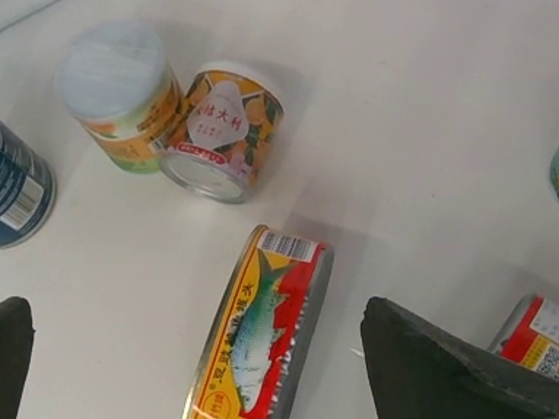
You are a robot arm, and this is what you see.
### If this photo were placed immediately to the right of another photo, would the tall can at 118,86 be closer to the join than to this photo's outer edge?
Yes.

### In the camera image, is it false that the small can at 238,405 isn't on the tall can at 118,86's right?
Yes.

### A graduated filter darkens the photo progressively toward its top edge. Which of the tall can at 118,86 or the small can at 238,405 gets darkened more?
The tall can.

